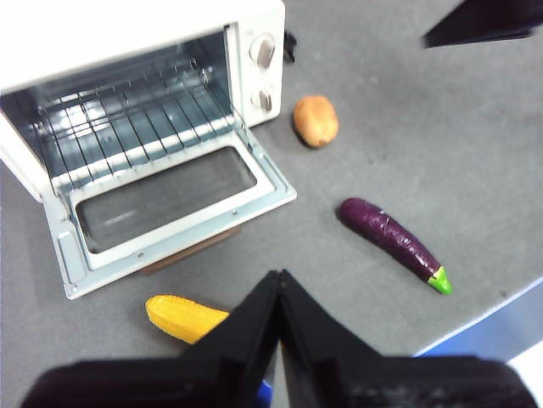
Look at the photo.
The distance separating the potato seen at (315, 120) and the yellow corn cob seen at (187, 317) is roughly 0.326 metres.
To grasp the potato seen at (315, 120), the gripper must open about 0.068 metres.
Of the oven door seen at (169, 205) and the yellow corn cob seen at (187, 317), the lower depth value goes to the yellow corn cob.
